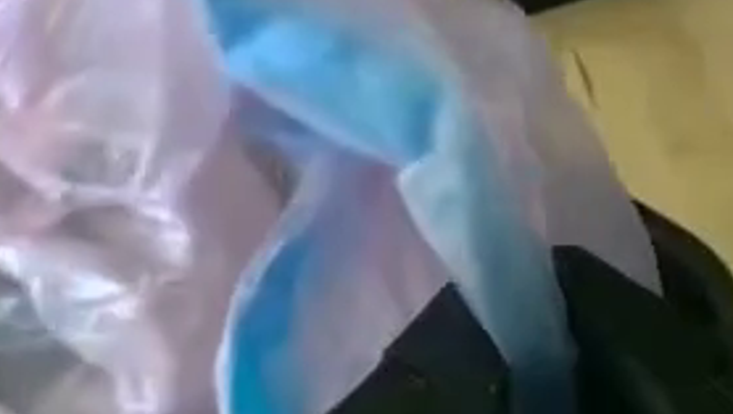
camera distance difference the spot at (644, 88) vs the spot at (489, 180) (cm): 47.5
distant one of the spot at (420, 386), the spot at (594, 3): spot at (594, 3)
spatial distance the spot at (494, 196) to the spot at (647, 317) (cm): 1.9
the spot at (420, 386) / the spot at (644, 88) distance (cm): 53.2
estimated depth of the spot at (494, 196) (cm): 8.5
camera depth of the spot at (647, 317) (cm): 8.0
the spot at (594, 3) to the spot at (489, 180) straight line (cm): 59.7
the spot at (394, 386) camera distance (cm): 7.0
